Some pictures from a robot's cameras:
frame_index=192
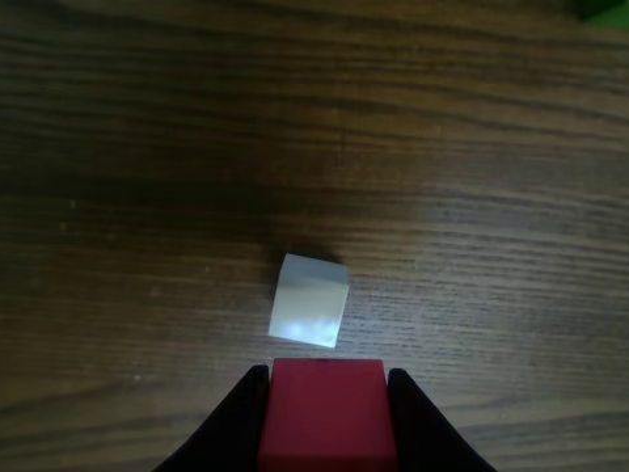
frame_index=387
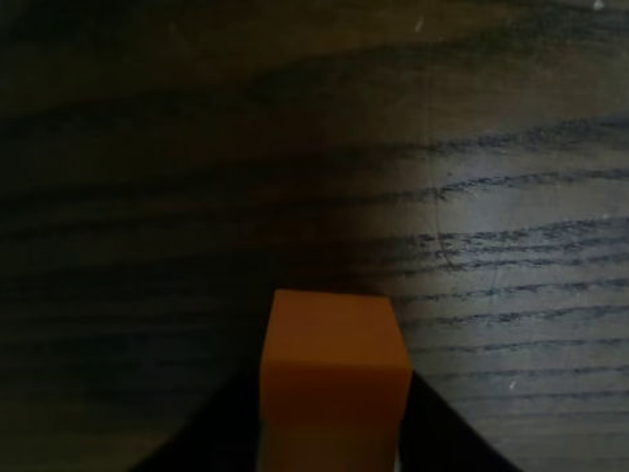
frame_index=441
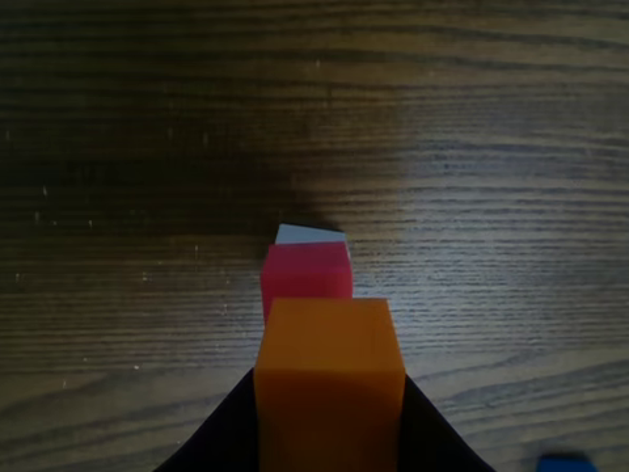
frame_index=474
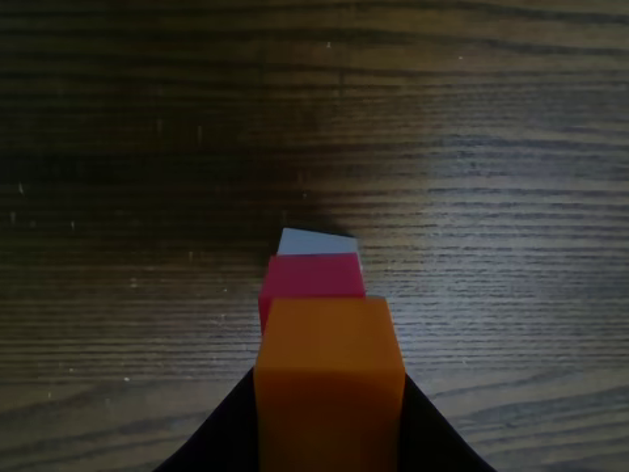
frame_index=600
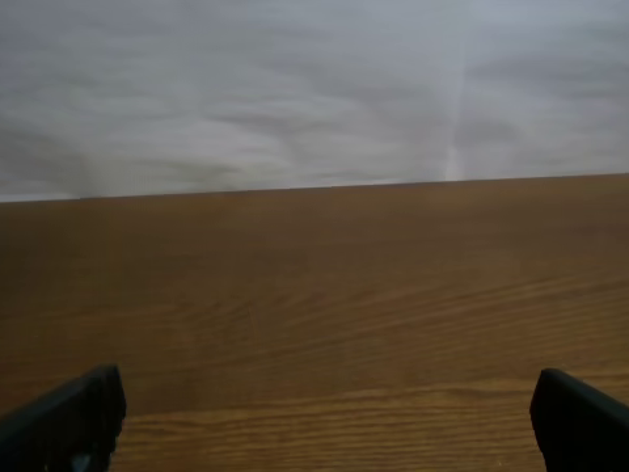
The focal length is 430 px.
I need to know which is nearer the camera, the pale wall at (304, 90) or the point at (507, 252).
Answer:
point at (507, 252)
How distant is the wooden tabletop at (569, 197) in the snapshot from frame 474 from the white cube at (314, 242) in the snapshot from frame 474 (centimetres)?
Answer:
9.0
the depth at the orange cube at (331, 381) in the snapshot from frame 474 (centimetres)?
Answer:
7.8
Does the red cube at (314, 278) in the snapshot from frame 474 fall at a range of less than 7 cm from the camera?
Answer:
no
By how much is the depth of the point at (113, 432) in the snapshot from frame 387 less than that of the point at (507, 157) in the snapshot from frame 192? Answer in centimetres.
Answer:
6.1
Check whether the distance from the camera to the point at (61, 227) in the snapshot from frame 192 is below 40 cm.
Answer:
yes
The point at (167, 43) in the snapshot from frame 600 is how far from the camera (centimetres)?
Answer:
53.6
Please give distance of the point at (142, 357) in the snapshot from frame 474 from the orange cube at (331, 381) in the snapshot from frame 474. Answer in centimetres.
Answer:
11.2
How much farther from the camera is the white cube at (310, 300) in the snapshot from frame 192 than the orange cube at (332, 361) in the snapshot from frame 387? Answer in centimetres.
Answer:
8.7
